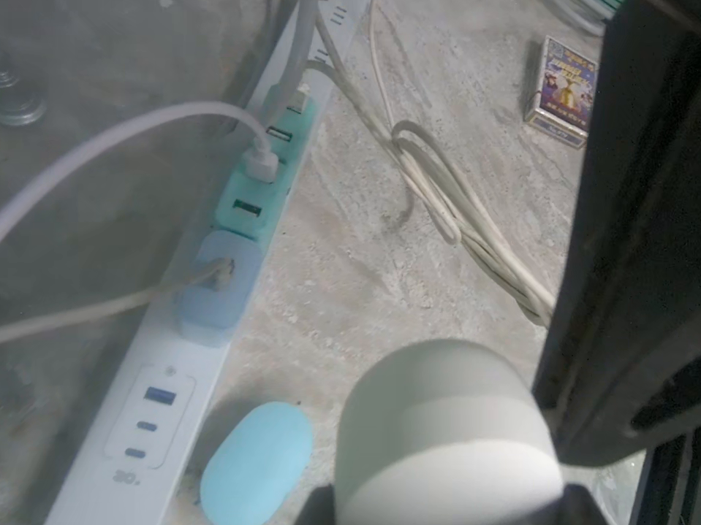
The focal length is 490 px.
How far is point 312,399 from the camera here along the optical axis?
0.301 metres

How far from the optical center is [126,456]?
0.248m

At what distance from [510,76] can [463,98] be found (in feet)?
0.194

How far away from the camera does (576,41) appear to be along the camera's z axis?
443mm

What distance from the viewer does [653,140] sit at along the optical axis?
0.217 ft

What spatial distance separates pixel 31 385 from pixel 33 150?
0.398 ft

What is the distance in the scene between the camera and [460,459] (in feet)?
0.241

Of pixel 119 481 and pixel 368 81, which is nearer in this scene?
pixel 119 481

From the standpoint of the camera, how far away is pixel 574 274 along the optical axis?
0.280 ft

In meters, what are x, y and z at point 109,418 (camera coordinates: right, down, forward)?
(-0.104, 0.064, 0.252)

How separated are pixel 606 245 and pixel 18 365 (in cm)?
28.9

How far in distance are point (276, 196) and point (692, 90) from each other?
8.07 inches

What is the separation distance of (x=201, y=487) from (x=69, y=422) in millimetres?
73

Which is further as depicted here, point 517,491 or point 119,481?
point 119,481

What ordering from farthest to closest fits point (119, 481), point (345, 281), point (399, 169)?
point (399, 169), point (345, 281), point (119, 481)

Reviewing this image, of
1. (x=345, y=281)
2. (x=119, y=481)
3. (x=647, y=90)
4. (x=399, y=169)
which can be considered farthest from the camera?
(x=399, y=169)

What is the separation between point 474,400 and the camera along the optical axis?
77mm

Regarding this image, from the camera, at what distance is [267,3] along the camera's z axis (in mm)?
374

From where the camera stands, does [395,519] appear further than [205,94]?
No

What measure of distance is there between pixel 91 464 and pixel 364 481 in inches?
8.15

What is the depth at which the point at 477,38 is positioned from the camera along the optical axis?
0.415m

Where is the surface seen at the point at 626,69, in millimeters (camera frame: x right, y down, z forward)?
(45, -30, 72)

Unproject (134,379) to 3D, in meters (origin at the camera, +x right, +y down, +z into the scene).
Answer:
(-0.096, 0.050, 0.258)
